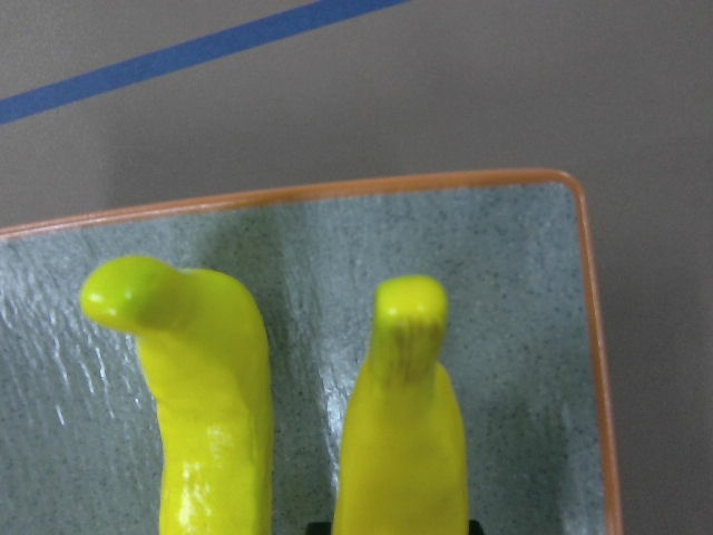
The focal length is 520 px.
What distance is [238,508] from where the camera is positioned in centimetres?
14.4

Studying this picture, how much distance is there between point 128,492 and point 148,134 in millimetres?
139

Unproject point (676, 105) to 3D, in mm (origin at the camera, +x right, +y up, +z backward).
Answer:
(119, 61, -192)

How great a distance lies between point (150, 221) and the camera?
0.154 meters

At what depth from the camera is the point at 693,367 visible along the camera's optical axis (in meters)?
0.195

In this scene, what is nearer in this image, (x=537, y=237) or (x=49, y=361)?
(x=537, y=237)

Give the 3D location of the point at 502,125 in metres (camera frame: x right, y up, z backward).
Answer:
(0.056, 0.056, -0.200)

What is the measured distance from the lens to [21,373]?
170 mm

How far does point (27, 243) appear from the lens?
6.18 inches

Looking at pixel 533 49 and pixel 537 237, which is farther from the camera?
pixel 533 49

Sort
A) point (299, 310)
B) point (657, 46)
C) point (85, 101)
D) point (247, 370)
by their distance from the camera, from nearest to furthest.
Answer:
point (247, 370) → point (299, 310) → point (657, 46) → point (85, 101)

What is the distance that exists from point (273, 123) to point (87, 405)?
0.409 ft

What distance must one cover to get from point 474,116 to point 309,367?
115mm

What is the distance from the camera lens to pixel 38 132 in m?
0.221

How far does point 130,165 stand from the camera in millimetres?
217

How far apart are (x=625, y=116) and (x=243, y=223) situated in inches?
5.81

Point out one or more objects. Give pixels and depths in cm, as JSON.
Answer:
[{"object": "yellow banana", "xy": [401, 445], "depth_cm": 11.4}]

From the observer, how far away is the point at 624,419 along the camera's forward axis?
198mm
